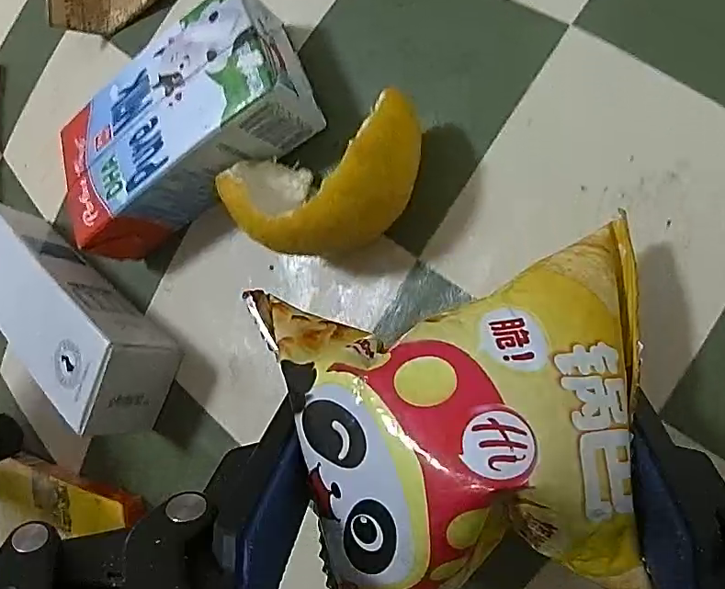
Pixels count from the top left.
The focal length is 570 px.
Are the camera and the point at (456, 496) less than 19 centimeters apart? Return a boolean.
True
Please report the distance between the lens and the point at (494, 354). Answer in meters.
Roughly 0.095 meters.
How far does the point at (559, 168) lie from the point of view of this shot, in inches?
Roughly 5.5 inches.
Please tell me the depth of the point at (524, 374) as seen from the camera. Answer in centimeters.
Roughly 9.2 centimeters.
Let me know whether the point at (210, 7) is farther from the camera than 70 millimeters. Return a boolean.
True
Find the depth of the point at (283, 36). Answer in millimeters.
Roughly 167 millimeters.
